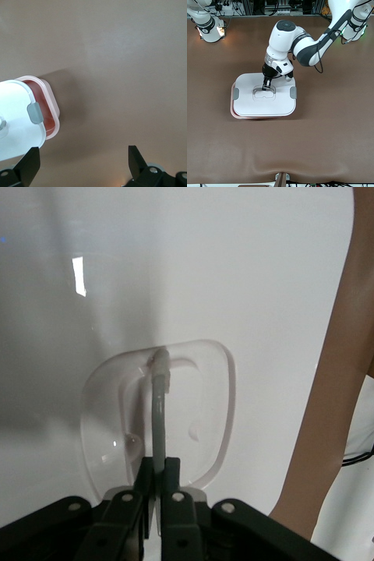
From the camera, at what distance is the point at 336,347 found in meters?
0.50

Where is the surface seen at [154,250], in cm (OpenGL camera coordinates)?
(-1.8, 7.0, -17.0)

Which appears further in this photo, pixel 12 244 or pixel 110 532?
pixel 12 244

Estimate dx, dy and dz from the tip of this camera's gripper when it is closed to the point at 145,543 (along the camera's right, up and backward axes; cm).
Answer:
(-1.3, -5.1, -3.8)

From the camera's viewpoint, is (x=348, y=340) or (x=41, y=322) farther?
(x=348, y=340)

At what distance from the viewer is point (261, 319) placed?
0.718ft

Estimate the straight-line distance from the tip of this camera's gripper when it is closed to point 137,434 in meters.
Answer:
0.05

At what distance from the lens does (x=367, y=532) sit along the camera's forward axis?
90.4cm

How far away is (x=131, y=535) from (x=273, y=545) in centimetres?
4.5

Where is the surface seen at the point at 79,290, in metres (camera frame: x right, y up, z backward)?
(-0.059, 0.046, -0.163)

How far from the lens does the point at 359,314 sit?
18.83 inches

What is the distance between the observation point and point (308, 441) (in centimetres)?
58.1

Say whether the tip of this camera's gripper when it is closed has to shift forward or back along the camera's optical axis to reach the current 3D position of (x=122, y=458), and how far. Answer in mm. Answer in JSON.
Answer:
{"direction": "forward", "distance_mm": 46}

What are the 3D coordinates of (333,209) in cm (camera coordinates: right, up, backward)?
(9.9, 11.1, -20.6)

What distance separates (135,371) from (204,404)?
64 mm

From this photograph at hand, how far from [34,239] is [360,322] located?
0.49 metres

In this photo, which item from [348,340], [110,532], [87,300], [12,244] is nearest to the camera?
[110,532]

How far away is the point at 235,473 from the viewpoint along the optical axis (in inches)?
10.84

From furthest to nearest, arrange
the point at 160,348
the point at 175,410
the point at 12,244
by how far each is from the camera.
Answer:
the point at 175,410 > the point at 160,348 > the point at 12,244

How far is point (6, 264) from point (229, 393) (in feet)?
0.55

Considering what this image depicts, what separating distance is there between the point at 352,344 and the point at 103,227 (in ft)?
1.56

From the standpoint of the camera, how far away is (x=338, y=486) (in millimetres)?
720

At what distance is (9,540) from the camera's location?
92 millimetres

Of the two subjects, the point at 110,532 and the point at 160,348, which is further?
the point at 160,348

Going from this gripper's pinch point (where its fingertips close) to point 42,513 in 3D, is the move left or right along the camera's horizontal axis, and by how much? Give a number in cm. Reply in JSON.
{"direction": "left", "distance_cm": 3.7}

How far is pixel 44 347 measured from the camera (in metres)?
0.17

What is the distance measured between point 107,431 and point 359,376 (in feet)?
1.70
